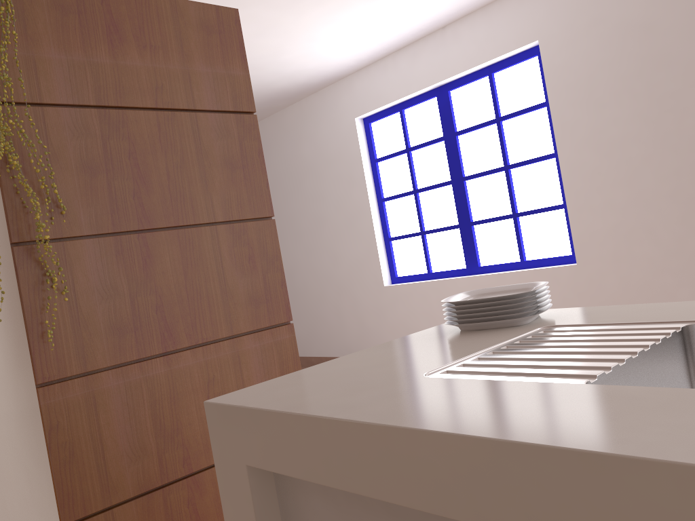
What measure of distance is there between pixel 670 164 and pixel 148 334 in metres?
2.89

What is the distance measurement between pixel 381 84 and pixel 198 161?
301cm

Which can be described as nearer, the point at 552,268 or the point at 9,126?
the point at 9,126

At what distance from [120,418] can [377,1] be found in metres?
2.87

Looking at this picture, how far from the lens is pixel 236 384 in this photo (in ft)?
6.84

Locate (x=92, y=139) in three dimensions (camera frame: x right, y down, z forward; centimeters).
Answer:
(-78, -37, 185)

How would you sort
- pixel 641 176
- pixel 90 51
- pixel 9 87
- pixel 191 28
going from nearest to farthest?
pixel 9 87 < pixel 90 51 < pixel 191 28 < pixel 641 176

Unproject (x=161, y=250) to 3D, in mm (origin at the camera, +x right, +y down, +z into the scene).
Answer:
(-604, -32, 1960)

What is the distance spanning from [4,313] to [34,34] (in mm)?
840

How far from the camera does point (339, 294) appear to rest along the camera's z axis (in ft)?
18.0

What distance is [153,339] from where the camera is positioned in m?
1.91

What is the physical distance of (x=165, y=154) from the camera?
2005 millimetres

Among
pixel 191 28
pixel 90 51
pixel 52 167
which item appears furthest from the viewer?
pixel 191 28

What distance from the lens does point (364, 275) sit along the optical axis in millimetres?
5215

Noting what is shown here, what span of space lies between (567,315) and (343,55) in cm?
363

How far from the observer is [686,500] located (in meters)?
0.48

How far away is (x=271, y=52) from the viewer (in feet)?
13.7

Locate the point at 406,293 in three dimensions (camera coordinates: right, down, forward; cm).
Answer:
(48, 27, 489)

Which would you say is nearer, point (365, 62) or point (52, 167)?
point (52, 167)

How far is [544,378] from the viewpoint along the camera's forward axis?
0.83 meters

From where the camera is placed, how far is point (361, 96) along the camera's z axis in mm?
4963

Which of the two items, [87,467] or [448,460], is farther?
[87,467]

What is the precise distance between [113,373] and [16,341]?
29 cm
